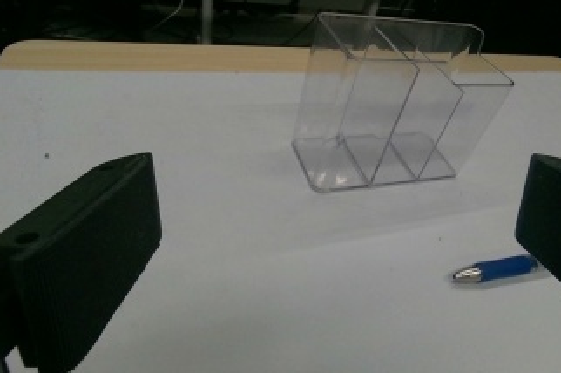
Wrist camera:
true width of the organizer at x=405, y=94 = 13.3 cm
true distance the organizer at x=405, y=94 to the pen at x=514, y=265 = 12.5 cm
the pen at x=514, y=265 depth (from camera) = 23.1 cm
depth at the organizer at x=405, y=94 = 22.1 cm
